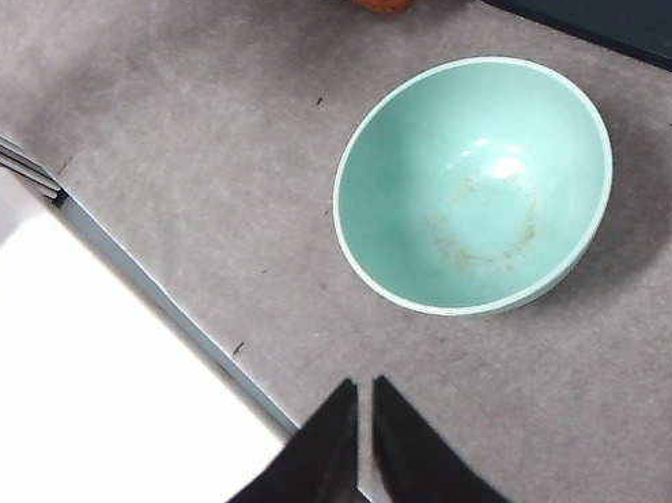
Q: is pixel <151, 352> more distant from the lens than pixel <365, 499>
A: yes
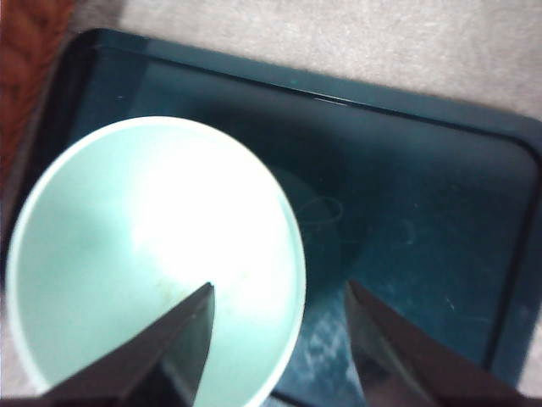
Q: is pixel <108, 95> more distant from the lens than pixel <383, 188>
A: yes
